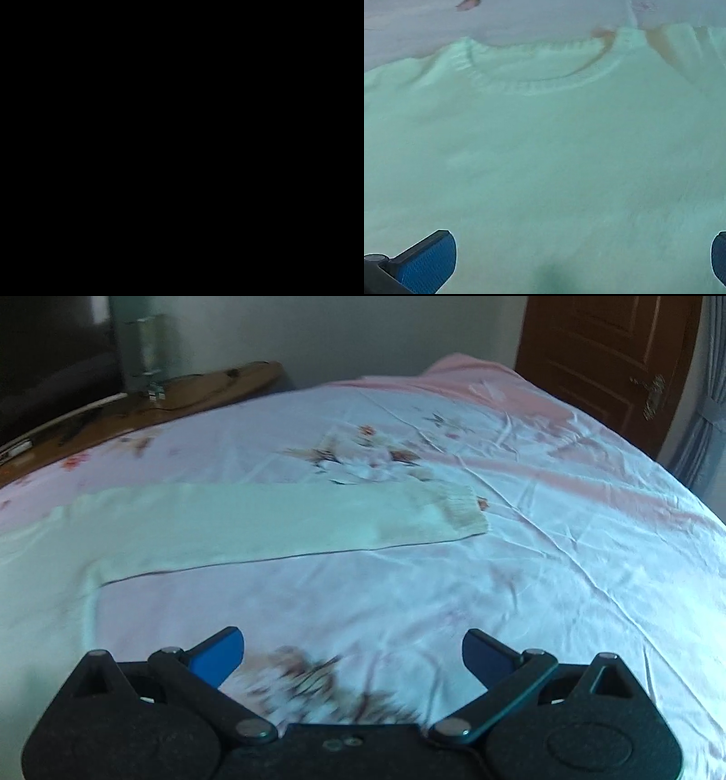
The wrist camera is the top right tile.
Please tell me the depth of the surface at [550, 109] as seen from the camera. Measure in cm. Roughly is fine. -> 29 cm or so.
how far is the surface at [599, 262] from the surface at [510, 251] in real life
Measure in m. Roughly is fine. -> Estimated: 0.05 m.
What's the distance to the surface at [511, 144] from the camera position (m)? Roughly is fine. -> Close to 0.28 m.
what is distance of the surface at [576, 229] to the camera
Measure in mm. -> The camera is 225 mm from the surface at [576, 229].
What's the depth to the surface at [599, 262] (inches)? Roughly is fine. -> Close to 8 in.
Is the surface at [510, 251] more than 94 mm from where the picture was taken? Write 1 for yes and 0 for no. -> 1
